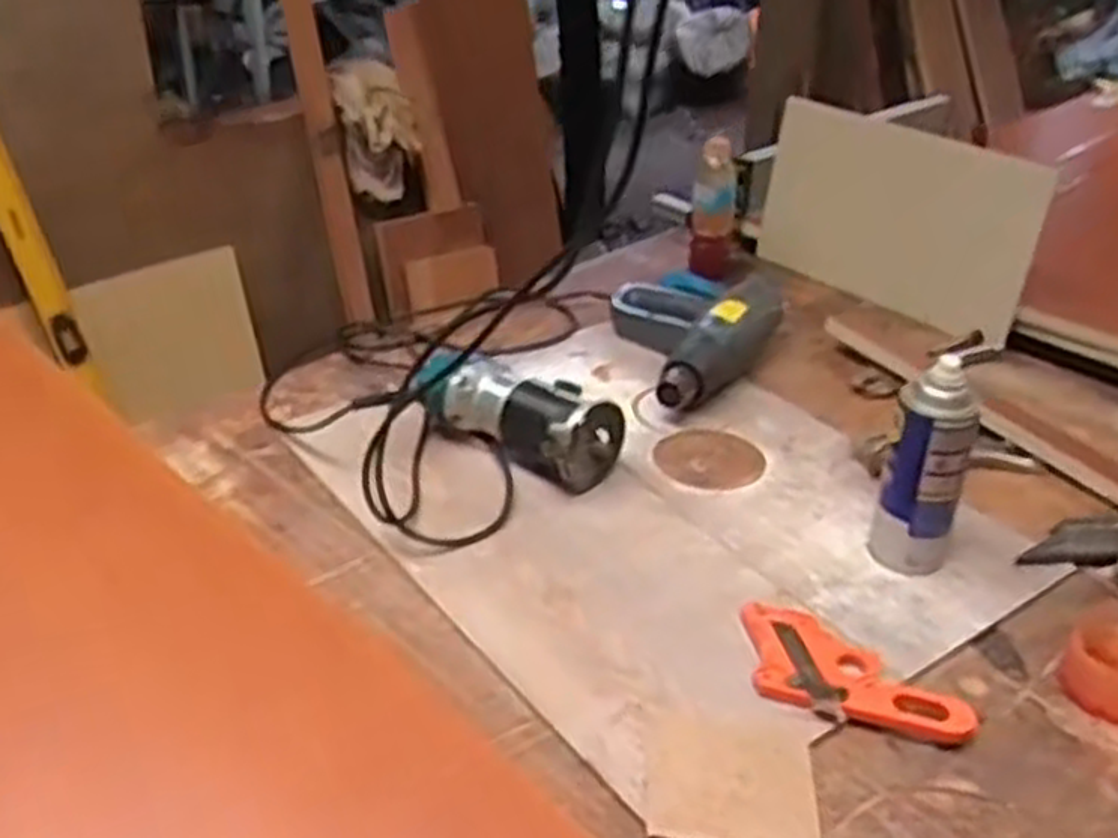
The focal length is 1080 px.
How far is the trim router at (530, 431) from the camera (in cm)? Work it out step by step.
Edges: (420, 368), (617, 460)
Physical span parallel to the image plane ≈ 21.5 cm
Span in pixels = √((617 − 420)² + (460 − 368)²) = 217 px
Distance = focal length × physical span ÷ span in pixels = 1080 × 21.5 ÷ 217 = 107.0 cm
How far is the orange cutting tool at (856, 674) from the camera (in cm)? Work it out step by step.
Edges: (751, 642), (979, 720)
Physical span parallel to the image plane ≈ 18.2 cm
Span in pixels = √((979 − 751)² + (720 − 642)²) = 241 px
Distance = focal length × physical span ÷ span in pixels = 1080 × 18.2 ÷ 241 = 81.6 cm
